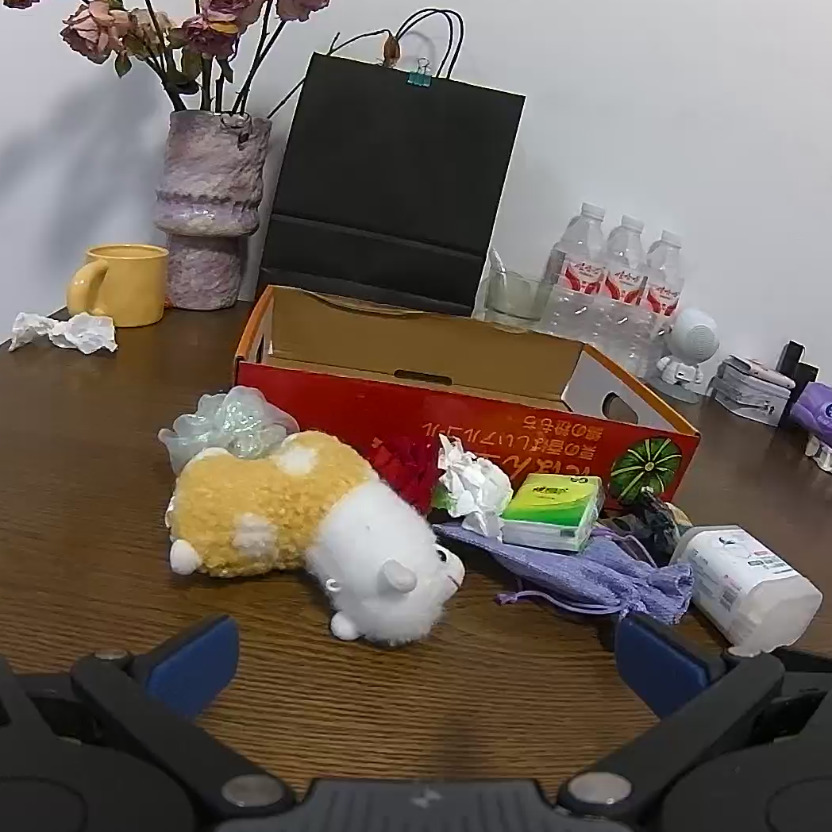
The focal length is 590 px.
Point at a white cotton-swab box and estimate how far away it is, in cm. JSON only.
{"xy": [749, 583], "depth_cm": 29.4}
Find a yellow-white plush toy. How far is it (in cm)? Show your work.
Position in the image: (313, 536)
Edges: (178, 474), (459, 587)
Size in pixels = √((459 − 178)² + (587 − 474)²) = 303 px
True size ≈ 13.9 cm
Distance = focal length × true size ÷ size in pixels = 590 × 13.9 ÷ 303 = 27.1 cm
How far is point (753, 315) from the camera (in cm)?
83.5
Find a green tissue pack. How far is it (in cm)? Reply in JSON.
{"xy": [553, 508], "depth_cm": 33.8}
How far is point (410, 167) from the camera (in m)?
0.607
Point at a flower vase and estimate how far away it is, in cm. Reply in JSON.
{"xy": [209, 209], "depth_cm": 59.3}
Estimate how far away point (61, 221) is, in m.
0.675
